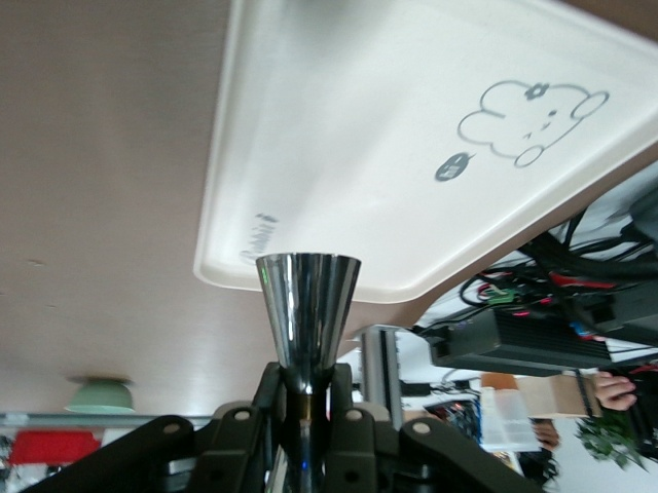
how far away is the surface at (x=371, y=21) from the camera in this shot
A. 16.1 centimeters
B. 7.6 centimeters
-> A.
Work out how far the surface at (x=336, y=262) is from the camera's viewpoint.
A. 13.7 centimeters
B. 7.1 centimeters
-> A.
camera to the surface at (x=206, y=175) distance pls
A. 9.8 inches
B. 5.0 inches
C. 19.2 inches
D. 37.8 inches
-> A.
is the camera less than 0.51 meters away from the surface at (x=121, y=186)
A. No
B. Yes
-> B.
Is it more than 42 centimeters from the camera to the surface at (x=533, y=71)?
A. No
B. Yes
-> A.
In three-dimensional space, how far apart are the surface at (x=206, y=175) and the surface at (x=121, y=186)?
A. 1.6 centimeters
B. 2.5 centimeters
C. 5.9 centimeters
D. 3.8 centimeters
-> C.
